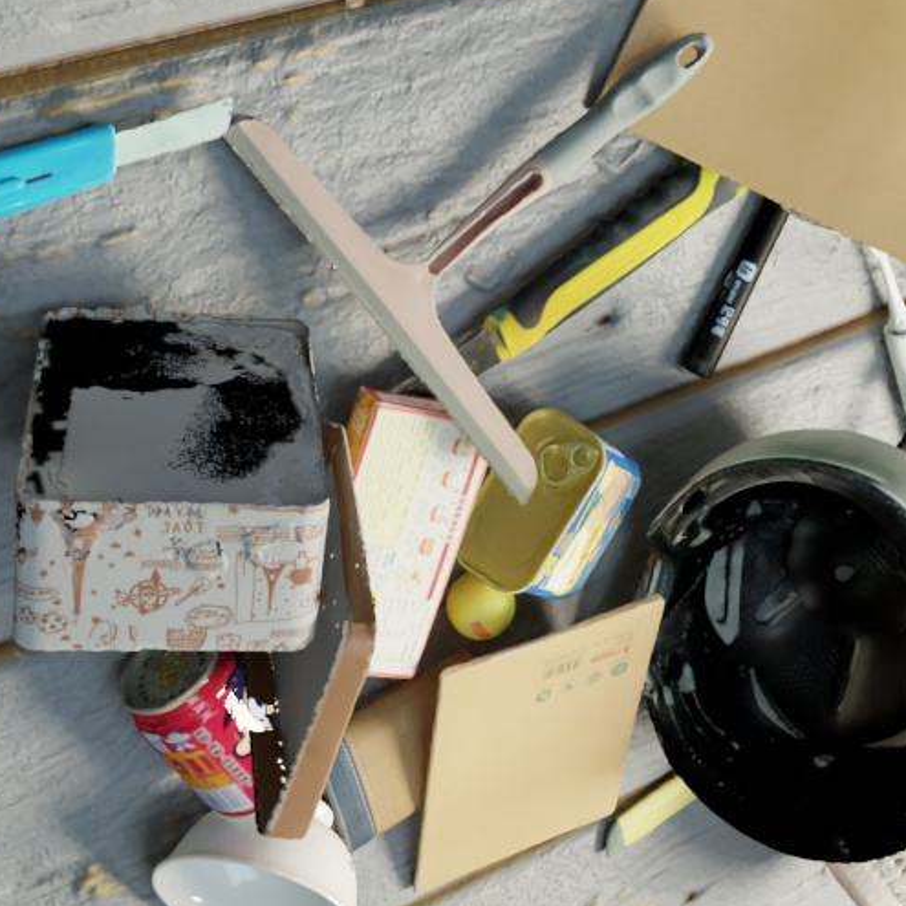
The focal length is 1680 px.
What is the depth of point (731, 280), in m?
1.012
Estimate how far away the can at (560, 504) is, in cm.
95.7
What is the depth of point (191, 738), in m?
0.858
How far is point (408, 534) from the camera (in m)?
0.885
